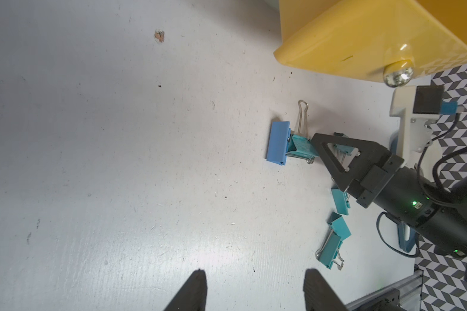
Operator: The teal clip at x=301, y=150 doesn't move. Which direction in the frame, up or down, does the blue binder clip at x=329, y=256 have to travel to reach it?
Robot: up
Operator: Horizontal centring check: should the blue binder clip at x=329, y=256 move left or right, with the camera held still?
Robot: left
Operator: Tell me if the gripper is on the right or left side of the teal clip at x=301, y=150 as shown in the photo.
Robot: left
